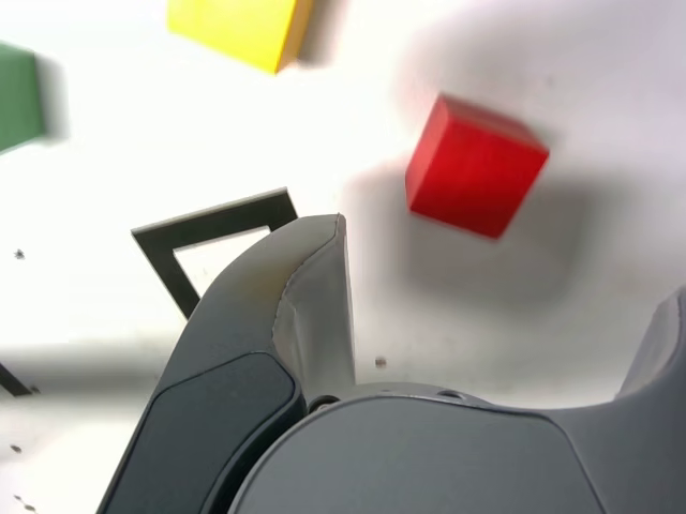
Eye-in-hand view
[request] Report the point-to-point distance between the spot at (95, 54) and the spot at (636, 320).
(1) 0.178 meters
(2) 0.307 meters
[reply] (2) 0.307 meters
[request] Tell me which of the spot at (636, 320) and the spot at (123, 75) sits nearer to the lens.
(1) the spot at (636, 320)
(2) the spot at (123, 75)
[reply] (2) the spot at (123, 75)
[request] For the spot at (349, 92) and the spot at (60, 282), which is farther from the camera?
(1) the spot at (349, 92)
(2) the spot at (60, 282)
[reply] (2) the spot at (60, 282)
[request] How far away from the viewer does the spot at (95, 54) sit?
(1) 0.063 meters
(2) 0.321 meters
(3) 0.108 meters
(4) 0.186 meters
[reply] (4) 0.186 meters
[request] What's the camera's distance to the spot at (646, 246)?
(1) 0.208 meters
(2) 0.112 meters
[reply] (1) 0.208 meters
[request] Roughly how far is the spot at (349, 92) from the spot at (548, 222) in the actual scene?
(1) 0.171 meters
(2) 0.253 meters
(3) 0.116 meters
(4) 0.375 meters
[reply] (3) 0.116 meters
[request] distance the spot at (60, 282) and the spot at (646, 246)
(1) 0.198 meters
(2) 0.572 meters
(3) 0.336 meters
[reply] (3) 0.336 meters
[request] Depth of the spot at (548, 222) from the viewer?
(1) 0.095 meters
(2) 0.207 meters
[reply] (2) 0.207 meters
